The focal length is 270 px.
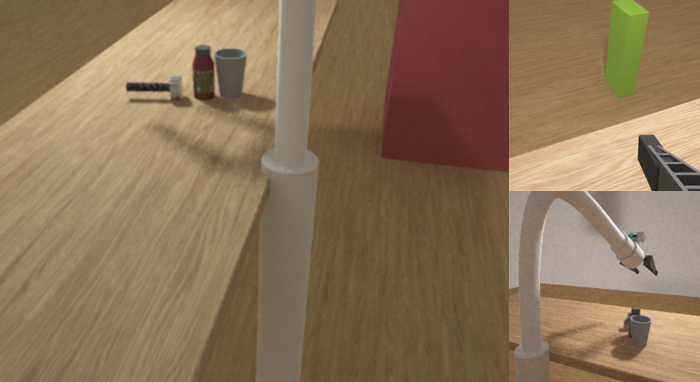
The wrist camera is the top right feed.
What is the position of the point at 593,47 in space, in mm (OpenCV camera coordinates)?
(-87, -382, 2123)

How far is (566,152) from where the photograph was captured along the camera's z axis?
15.55 inches

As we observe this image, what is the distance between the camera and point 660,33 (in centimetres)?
234.9

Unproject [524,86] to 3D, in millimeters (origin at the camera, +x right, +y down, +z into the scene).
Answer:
(-528, -57, 1715)

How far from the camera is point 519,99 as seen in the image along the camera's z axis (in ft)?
5.336

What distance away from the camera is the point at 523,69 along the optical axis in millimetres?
1851

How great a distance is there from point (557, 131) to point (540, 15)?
1.454m

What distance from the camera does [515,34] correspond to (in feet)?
7.257

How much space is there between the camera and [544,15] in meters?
2.506

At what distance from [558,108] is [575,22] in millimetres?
1124

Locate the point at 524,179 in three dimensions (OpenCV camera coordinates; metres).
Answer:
(-0.109, 0.115, 0.356)

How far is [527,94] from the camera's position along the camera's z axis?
1.660 metres

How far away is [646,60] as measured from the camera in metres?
2.031

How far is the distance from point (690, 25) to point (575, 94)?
1.403 metres

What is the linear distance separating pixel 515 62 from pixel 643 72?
930 millimetres

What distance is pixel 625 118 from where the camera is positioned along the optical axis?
5.148 feet
